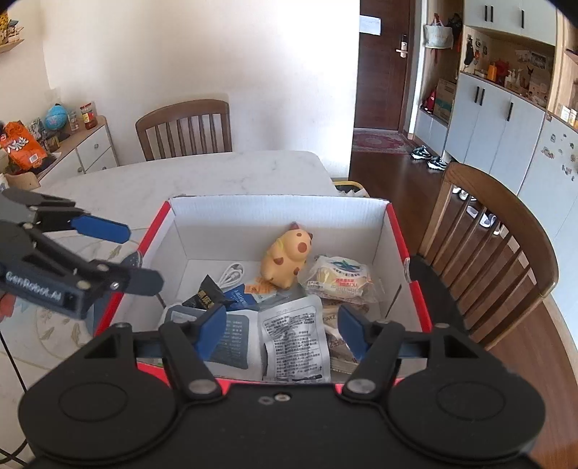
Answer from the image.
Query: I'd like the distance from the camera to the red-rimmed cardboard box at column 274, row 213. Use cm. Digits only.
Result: 32.4
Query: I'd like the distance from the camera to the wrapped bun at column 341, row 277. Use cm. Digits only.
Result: 28.6
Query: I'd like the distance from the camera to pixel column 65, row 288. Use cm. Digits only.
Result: 9.3
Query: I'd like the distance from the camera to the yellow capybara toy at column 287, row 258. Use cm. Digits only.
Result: 30.9
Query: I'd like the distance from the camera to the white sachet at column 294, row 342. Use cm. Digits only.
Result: 24.3
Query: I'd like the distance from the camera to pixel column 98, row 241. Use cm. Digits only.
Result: 42.9
